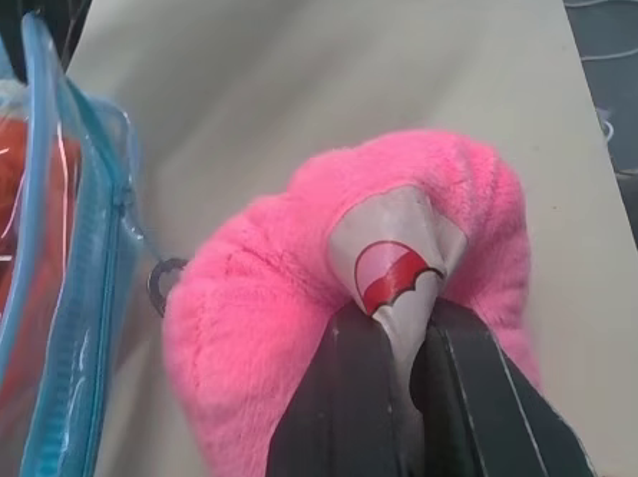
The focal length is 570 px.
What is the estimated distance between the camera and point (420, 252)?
0.079 metres

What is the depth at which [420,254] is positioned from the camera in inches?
3.11

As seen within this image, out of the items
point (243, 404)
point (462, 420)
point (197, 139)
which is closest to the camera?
point (462, 420)

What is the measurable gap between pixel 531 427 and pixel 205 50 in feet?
0.607

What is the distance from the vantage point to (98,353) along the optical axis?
13.4 centimetres

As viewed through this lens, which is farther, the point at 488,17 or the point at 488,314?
the point at 488,17

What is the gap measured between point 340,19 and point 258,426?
0.171 m

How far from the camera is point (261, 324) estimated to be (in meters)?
0.098

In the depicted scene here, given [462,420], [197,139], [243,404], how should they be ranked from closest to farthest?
[462,420]
[243,404]
[197,139]

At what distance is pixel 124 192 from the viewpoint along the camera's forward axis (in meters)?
0.157

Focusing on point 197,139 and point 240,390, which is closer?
point 240,390

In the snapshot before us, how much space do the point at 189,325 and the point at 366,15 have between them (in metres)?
0.158

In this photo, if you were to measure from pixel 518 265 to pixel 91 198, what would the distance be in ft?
0.332

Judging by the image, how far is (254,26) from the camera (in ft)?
0.713

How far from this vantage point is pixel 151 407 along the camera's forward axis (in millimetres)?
132

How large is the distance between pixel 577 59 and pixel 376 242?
0.154 metres

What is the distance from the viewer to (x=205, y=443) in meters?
0.095

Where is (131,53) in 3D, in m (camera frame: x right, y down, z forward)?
(-0.068, -0.067, 0.210)

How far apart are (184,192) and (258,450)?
9.8 centimetres

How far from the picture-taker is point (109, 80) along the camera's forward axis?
20.0 cm

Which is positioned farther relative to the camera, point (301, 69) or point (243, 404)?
point (301, 69)

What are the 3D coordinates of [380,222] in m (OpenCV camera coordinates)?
(0.009, -0.002, 0.084)

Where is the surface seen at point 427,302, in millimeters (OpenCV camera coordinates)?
(15, 9, 76)
